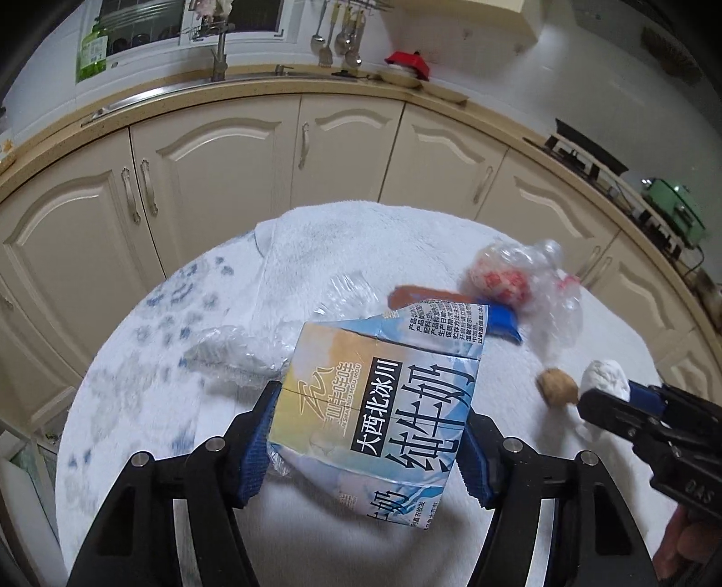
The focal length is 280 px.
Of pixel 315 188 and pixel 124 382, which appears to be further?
pixel 315 188

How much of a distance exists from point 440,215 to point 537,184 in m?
0.597

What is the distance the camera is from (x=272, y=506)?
0.315 feet

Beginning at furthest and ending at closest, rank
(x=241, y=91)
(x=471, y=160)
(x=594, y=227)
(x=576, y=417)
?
(x=471, y=160) → (x=594, y=227) → (x=241, y=91) → (x=576, y=417)

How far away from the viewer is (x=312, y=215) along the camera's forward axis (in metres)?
0.235

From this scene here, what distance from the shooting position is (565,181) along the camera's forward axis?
0.598 meters

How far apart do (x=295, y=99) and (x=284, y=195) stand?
0.900 ft

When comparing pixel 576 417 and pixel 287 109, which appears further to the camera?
pixel 287 109

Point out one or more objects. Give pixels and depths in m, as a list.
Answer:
- ball (605,380): 0.117 m

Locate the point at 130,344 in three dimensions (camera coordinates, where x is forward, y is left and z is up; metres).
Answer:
(0.134, 0.142, -0.027)

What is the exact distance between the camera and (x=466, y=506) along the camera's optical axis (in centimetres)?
10.8

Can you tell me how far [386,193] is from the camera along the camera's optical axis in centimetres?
107.2

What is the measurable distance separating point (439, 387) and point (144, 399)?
146mm

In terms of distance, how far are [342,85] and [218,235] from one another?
523 millimetres

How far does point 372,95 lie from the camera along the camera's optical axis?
0.726 metres

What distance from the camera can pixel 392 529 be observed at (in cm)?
9.7

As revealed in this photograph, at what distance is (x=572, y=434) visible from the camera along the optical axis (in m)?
0.144

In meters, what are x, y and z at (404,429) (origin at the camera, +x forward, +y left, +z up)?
(0.086, -0.014, -0.043)
